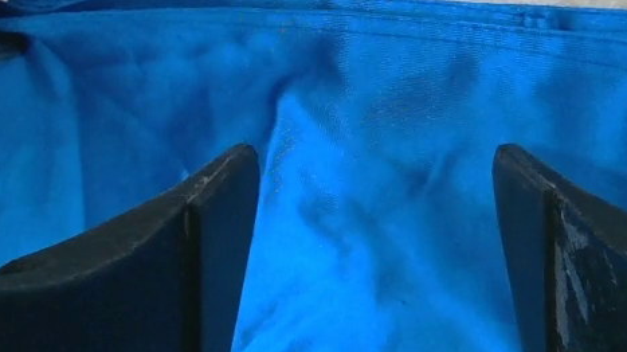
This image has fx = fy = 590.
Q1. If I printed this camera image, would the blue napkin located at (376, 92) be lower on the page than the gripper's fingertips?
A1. no

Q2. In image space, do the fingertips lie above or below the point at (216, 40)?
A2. below

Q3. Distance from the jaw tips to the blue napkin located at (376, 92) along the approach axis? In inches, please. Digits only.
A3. 1.1

